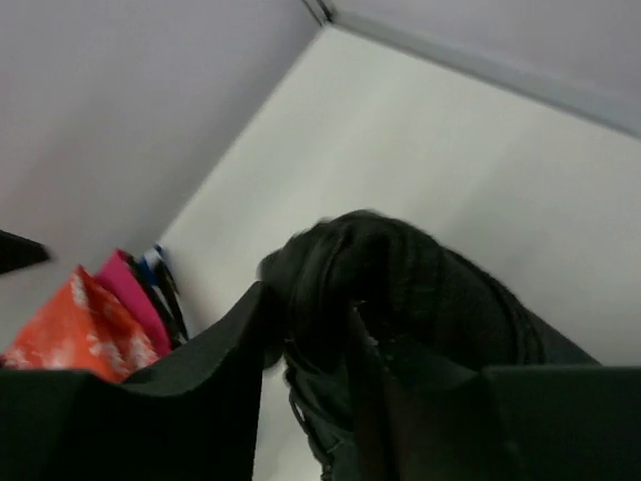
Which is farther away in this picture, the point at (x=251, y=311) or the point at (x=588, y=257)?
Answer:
the point at (x=588, y=257)
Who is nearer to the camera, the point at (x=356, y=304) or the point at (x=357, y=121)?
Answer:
the point at (x=356, y=304)
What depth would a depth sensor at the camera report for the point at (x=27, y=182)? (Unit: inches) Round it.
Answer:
approximately 23 inches
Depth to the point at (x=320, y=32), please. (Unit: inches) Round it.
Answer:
approximately 28 inches
